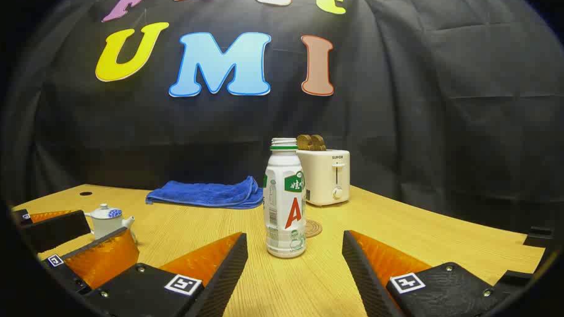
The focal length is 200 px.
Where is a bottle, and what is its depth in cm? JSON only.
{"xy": [283, 178], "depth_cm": 26.4}
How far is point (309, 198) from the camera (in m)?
0.536
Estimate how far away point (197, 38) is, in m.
0.566
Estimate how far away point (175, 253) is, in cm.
23.7
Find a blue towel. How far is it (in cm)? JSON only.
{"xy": [239, 196], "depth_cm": 51.9}
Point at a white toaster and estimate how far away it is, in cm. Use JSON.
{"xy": [324, 163], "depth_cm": 50.1}
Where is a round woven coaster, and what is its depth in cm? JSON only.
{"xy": [313, 230], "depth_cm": 37.2}
